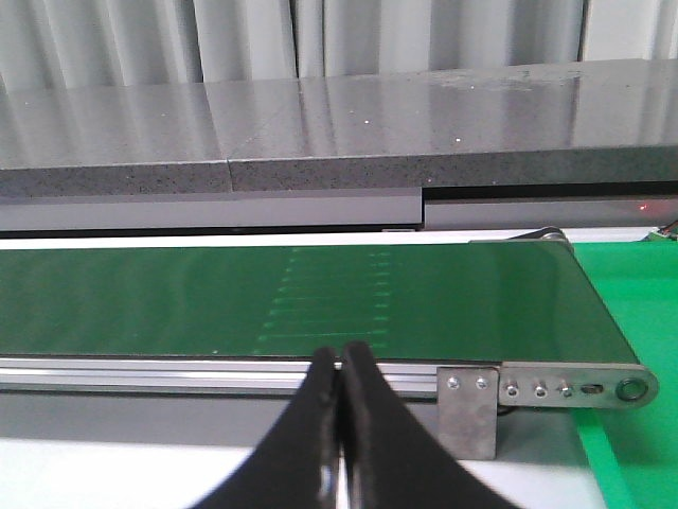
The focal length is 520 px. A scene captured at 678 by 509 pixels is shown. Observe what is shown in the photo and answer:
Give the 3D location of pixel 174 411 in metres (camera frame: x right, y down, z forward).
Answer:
(-0.120, 0.120, 0.371)

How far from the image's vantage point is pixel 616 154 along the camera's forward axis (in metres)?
0.532

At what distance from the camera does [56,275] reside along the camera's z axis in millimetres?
422

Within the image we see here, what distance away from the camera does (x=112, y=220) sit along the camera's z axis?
2.124 feet

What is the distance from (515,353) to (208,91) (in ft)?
3.069

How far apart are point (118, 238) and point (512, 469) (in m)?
0.536

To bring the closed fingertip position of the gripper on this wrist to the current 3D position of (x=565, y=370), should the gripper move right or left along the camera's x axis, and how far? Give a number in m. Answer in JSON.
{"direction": "right", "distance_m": 0.116}

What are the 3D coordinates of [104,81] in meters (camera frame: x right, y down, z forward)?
(-0.564, -0.383, 1.235)

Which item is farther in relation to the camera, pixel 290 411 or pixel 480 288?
pixel 480 288

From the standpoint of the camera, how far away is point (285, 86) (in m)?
1.068

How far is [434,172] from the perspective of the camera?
1.854ft

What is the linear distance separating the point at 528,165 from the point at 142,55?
97.0cm

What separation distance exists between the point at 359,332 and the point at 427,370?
0.162 feet

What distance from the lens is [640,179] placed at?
0.540 m

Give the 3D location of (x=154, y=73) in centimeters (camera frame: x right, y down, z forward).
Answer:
(-43.7, -39.3, 120.8)

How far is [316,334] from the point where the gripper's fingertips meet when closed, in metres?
0.208

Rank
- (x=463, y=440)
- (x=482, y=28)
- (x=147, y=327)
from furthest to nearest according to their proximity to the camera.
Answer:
(x=482, y=28) → (x=147, y=327) → (x=463, y=440)

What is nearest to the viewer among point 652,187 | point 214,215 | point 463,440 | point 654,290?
point 463,440

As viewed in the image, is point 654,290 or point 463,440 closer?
point 463,440

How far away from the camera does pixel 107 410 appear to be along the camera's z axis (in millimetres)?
377

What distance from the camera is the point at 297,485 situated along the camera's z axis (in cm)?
6.6

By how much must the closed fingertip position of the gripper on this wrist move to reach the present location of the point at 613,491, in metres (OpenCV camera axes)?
(0.129, 0.087, 0.133)

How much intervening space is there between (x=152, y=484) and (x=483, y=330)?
220 mm

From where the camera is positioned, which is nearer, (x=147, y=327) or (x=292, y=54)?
(x=147, y=327)

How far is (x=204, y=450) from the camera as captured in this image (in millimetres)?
338

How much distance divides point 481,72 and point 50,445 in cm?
96.6

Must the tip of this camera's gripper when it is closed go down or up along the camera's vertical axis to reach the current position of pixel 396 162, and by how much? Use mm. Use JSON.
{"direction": "up", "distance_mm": 120}
